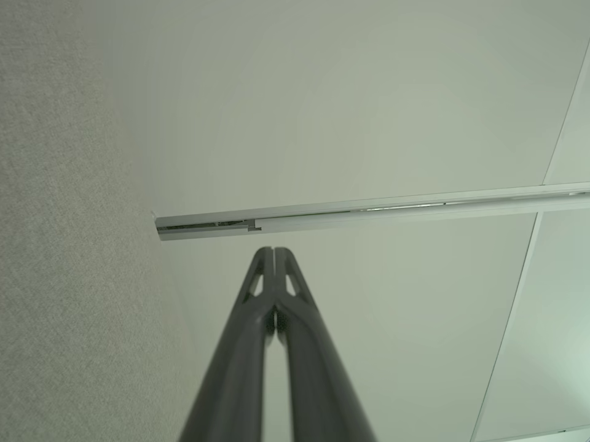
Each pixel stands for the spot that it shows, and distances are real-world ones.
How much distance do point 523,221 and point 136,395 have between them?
1.015m

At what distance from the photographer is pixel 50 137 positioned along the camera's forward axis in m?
0.213

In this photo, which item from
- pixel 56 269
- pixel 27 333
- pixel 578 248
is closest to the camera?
pixel 27 333

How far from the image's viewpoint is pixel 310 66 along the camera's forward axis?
64.1 cm

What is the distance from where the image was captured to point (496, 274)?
93.7 centimetres

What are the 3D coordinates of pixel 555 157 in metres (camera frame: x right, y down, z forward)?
(0.676, -0.165, 0.786)

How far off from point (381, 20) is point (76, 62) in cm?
57.9

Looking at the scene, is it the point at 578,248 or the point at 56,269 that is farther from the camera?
the point at 578,248

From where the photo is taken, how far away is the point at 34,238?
18.4 centimetres

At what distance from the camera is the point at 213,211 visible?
2.480 feet

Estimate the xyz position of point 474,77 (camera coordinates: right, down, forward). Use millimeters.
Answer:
(405, -324, 689)

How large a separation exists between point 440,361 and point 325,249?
0.673 m

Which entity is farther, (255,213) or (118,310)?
(255,213)

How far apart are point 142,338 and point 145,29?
577mm

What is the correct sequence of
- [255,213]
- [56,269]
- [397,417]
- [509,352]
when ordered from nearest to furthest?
[56,269]
[255,213]
[509,352]
[397,417]

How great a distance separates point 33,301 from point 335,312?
0.835 m

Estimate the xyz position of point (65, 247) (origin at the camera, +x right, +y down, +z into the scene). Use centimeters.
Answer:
(-17.2, 1.9, 21.3)

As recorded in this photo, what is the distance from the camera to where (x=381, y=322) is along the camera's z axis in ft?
3.156

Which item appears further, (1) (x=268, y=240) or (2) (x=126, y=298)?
(1) (x=268, y=240)

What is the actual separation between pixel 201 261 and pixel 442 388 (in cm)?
105.8

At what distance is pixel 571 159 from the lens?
79.5 centimetres

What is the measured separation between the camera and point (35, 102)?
0.202 meters

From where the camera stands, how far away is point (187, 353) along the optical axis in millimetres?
483
